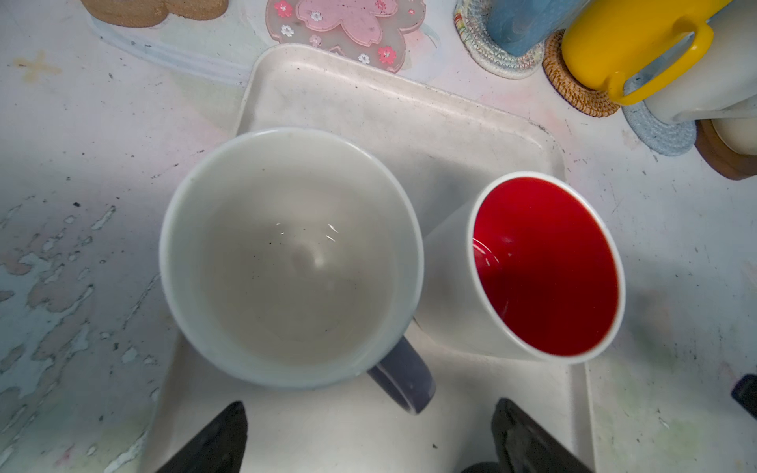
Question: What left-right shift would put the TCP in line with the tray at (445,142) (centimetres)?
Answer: 6.8 cm to the right

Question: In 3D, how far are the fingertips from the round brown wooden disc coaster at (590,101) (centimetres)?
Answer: 36.0 cm

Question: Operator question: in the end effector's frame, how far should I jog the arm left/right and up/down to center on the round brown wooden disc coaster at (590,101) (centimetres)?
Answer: 23.6 cm to the right / 9.9 cm up

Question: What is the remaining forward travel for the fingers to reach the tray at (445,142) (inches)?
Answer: 7.0 in

